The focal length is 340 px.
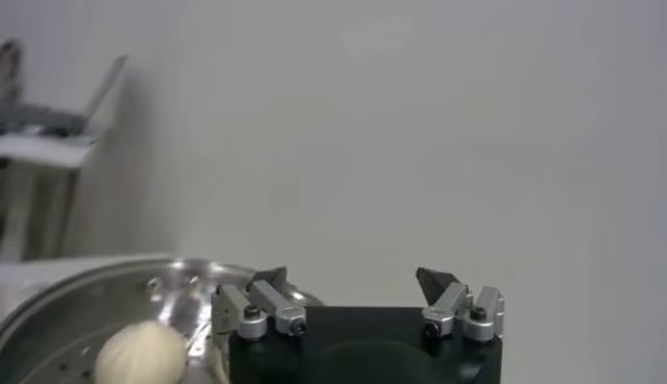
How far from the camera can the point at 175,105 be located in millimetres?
1031

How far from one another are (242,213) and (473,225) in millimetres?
521

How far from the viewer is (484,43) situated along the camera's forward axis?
459mm

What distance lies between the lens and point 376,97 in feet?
1.86

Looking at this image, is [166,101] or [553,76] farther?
[166,101]

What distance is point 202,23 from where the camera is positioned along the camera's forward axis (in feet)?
3.16

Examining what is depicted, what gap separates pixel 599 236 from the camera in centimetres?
36.7

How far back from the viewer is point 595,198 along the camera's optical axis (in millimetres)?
371

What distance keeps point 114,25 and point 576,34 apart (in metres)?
1.19

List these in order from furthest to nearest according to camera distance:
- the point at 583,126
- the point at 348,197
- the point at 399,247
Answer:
the point at 348,197 → the point at 399,247 → the point at 583,126

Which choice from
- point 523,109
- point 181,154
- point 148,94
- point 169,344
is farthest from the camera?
point 148,94

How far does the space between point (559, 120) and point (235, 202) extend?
658 mm

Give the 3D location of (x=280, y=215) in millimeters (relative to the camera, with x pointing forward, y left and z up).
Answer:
(702, 116, -45)

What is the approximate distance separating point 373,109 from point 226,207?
0.45 metres

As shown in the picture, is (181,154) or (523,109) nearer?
(523,109)

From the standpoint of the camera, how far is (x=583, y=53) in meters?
0.39

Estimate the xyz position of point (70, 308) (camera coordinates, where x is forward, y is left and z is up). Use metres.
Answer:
(0.329, 0.260, -0.112)

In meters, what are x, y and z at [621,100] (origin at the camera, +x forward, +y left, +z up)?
(0.363, -0.305, 0.099)

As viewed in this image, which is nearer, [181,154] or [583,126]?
[583,126]

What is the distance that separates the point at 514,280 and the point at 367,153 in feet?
0.94

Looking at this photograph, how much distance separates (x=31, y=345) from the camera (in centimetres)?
29.7

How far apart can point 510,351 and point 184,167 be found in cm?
89.3

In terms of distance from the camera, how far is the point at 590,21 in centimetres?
38.8
